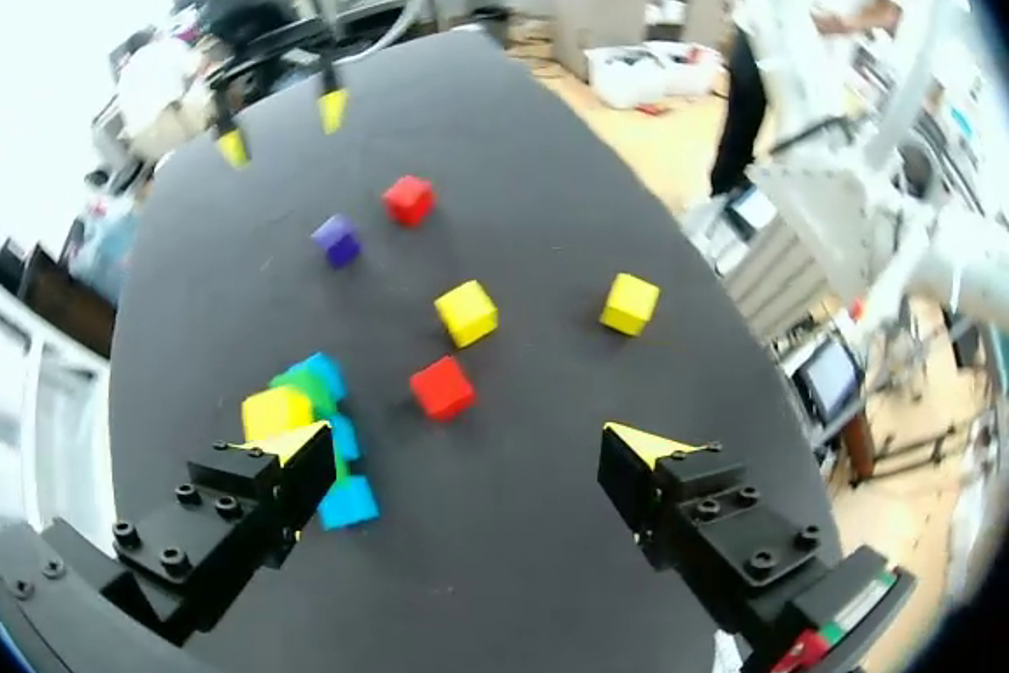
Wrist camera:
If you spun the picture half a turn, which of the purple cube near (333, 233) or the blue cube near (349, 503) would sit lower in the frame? The purple cube.
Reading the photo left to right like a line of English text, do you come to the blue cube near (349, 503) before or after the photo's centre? Before.
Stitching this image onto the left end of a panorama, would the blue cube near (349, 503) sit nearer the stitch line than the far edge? No.
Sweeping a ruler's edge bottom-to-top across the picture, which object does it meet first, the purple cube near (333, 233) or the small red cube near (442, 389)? The small red cube.
